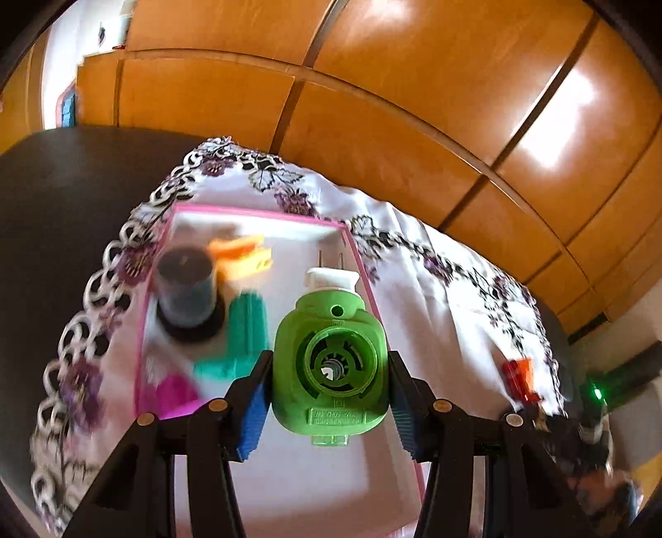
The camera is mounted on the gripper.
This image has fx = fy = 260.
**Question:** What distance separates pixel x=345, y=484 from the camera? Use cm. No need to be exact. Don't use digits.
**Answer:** fifteen centimetres

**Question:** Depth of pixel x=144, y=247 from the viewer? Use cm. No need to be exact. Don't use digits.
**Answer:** twenty centimetres

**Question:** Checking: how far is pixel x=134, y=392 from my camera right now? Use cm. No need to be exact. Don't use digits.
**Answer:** eleven centimetres

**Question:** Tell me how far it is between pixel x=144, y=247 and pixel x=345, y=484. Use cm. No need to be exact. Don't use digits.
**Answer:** twenty-eight centimetres

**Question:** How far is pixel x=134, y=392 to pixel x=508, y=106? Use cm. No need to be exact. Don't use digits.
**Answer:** sixty-one centimetres

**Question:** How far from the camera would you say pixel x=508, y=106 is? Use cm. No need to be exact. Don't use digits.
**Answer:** twenty-eight centimetres

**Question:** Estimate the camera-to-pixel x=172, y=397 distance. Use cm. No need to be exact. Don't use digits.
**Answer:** twelve centimetres

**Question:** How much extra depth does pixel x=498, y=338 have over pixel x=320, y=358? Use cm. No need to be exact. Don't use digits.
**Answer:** twenty-six centimetres

